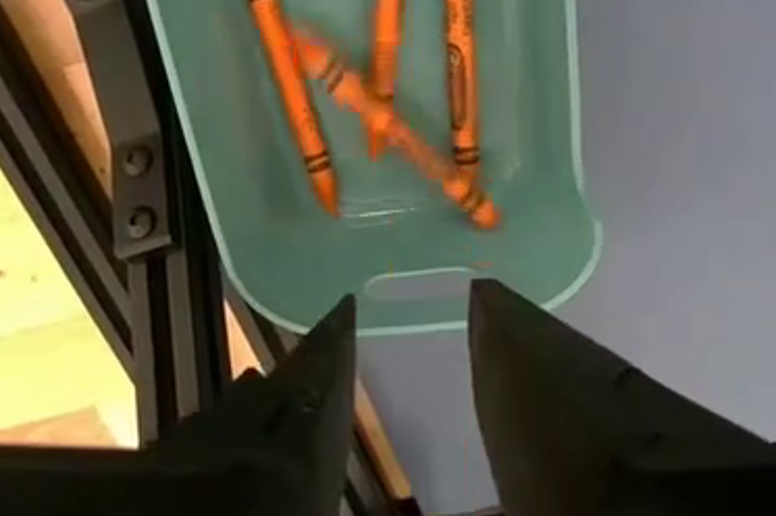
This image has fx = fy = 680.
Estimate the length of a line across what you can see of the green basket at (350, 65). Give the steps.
True size ≈ 10.8 cm
Endpoints: (170, 80), (574, 48)
Size in the image = √((574 - 170)² + (80 - 48)²) = 405 px
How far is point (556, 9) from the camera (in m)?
0.183
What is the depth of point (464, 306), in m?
0.209
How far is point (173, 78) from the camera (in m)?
0.172
